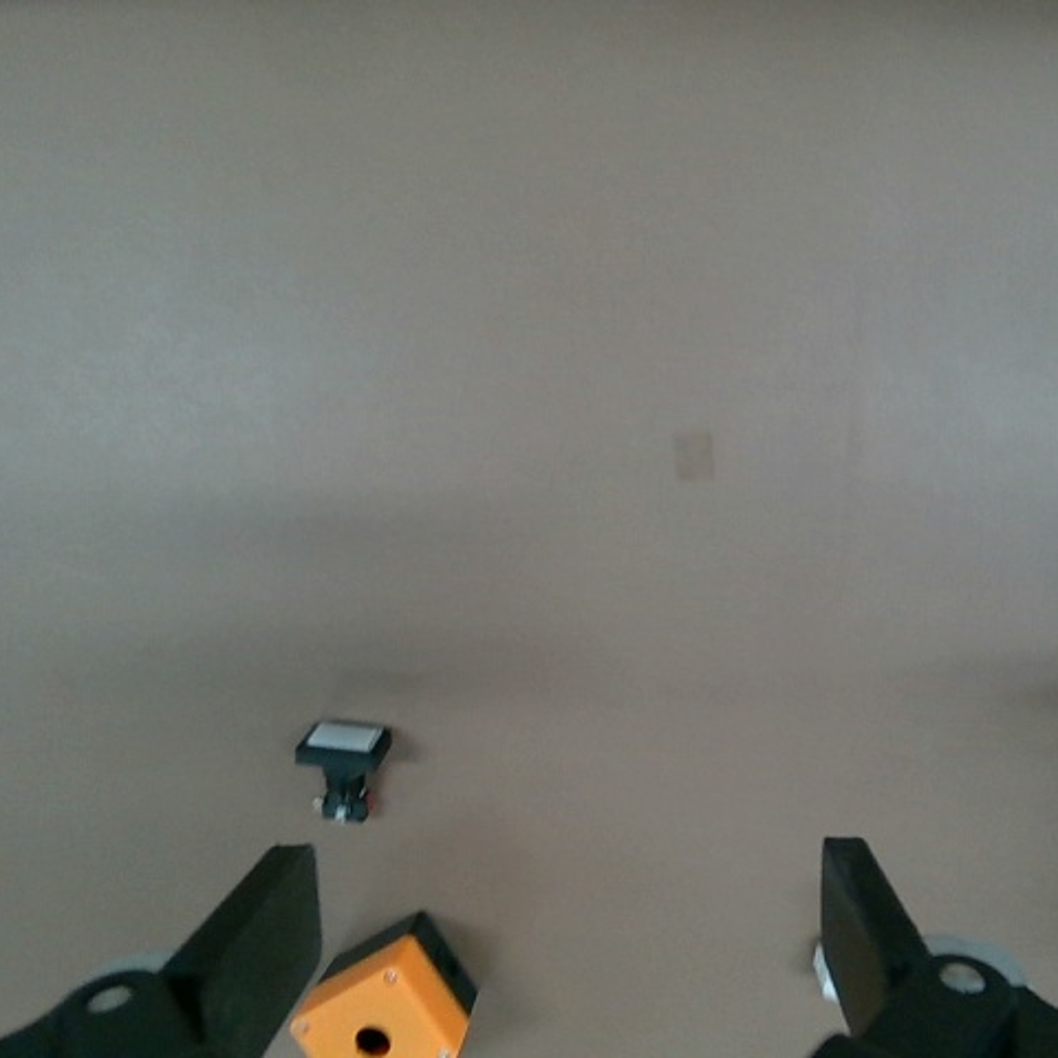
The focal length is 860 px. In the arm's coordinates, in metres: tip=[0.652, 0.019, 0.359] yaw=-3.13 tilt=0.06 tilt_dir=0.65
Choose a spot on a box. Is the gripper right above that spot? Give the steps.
Box: pixel (382, 1021)
Where the gripper would land: (641, 566)
Gap right in the image: about -0.155 m
Gap up in the image: about -0.260 m
Image right, in the arm's axes = (cos(yaw), sin(yaw)) = (cos(-3.13), sin(-3.13)) = (-1.000, -0.012)
Image up, in the arm's axes = (-sin(yaw), cos(yaw)) = (0.012, -1.000)
Move = gap right * image right + gap up * image up = -0.155 * (-1.000, -0.012) + (-0.260) * (0.012, -1.000) = (0.152, 0.262) m
Goal = tip + move = (0.652, 0.019) + (0.152, 0.262) = (0.804, 0.281) m
Distance to move = sqrt(0.152^2 + 0.262^2) = 0.303 m
Lined up (within 0.02 m)? 0.303 >= 0.02, so no
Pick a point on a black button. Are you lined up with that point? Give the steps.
Black button: pixel (347, 757)
Where the gripper would land: (641, 566)
Gap right in the image: about -0.179 m
Gap up in the image: about -0.110 m
Image right, in the arm's axes = (cos(yaw), sin(yaw)) = (cos(-3.13), sin(-3.13)) = (-1.000, -0.012)
Image up, in the arm's axes = (-sin(yaw), cos(yaw)) = (0.012, -1.000)
Move = gap right * image right + gap up * image up = -0.179 * (-1.000, -0.012) + (-0.110) * (0.012, -1.000) = (0.178, 0.112) m
Goal = tip + move = (0.652, 0.019) + (0.178, 0.112) = (0.830, 0.131) m
Distance to move = sqrt(0.178^2 + 0.112^2) = 0.210 m
Lined up (within 0.02 m)? 0.210 >= 0.02, so no
